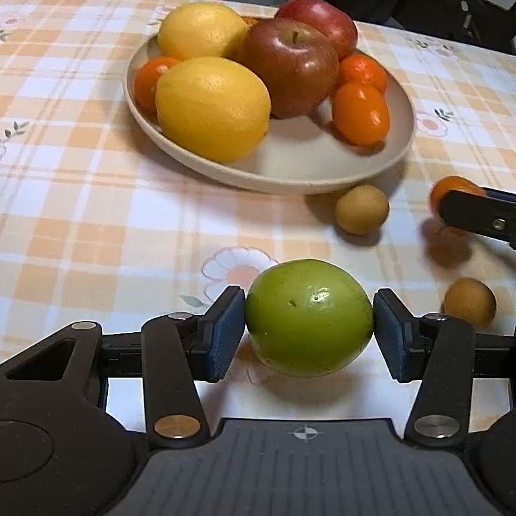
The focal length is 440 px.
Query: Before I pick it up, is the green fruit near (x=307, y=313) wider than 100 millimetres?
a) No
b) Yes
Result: a) No
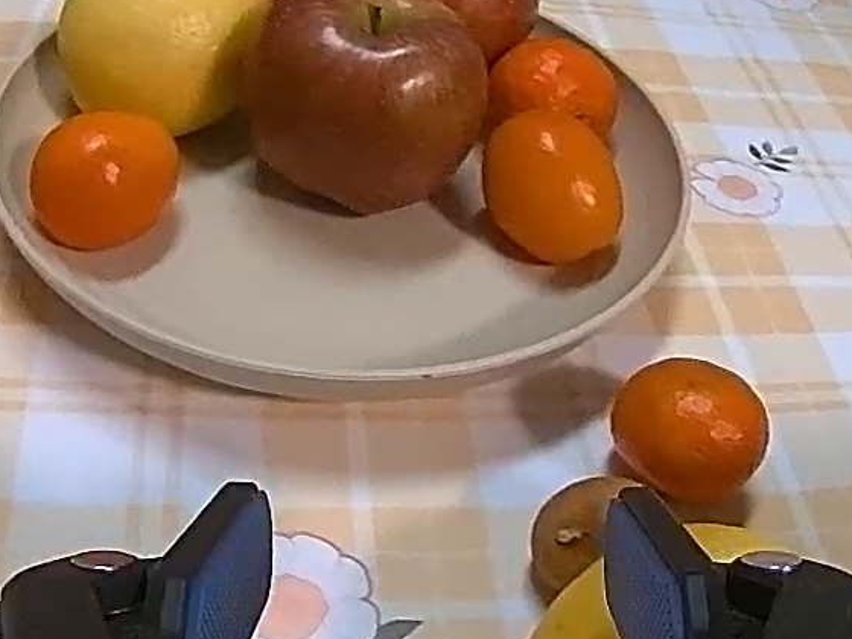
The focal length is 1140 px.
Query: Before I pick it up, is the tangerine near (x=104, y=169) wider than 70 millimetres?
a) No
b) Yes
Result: a) No
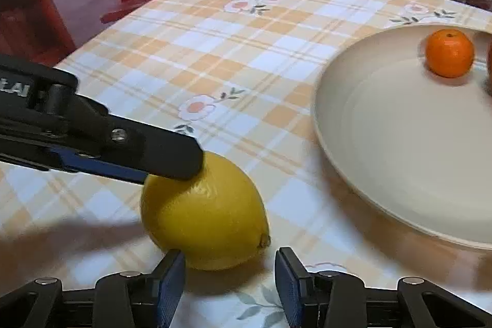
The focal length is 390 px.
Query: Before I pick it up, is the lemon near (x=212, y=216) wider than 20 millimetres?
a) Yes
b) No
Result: a) Yes
